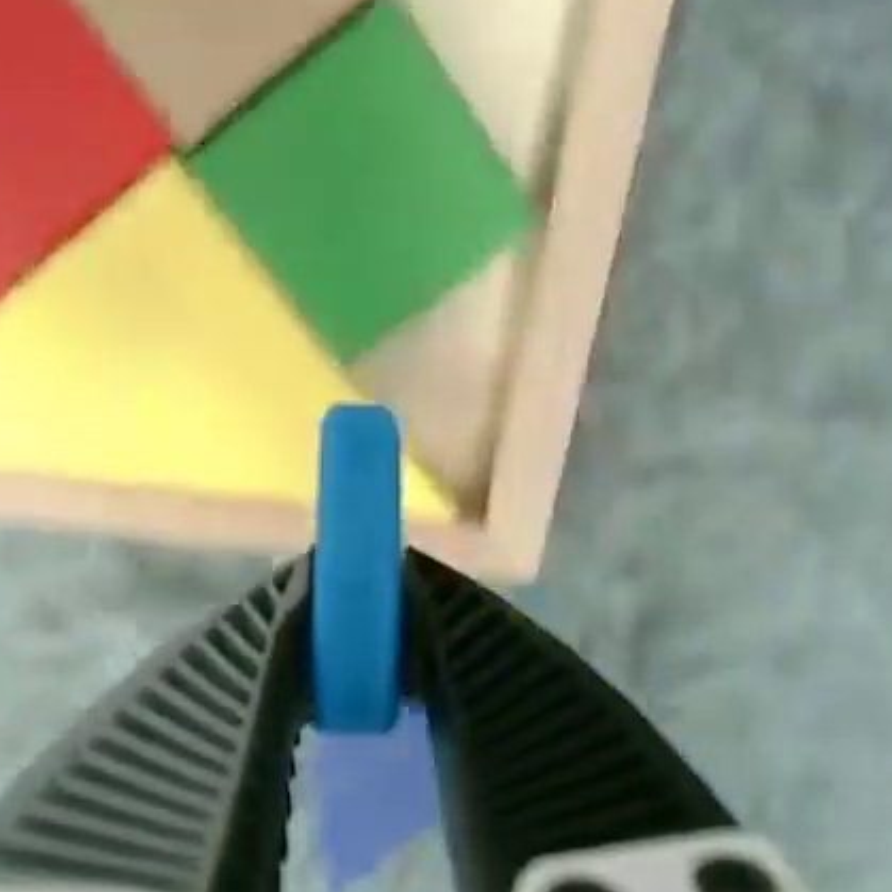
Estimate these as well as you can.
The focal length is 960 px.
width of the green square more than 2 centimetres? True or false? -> true
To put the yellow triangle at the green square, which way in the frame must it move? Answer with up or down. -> up
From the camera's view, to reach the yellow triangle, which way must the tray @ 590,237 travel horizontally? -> left
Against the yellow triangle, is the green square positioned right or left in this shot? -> right
